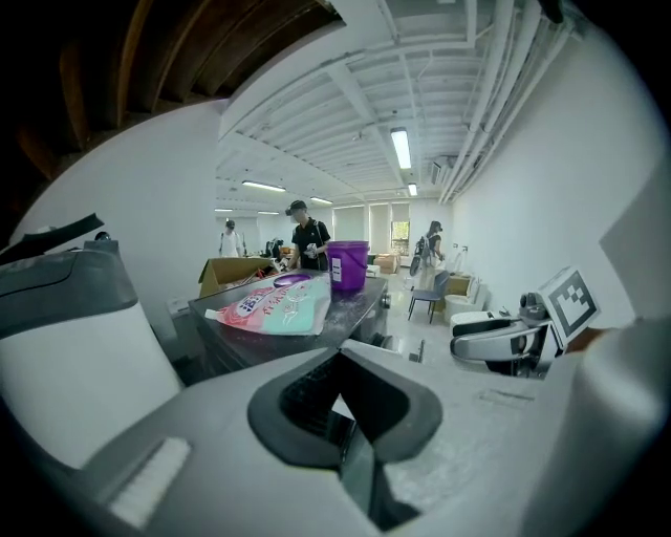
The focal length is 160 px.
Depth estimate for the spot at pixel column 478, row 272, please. 91.3 inches
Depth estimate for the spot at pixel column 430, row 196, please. 167.4 inches
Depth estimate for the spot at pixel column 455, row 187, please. 126.5 inches
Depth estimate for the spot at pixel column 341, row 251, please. 20.4 inches
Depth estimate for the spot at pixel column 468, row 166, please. 79.5 inches
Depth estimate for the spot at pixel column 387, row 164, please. 113.4 inches
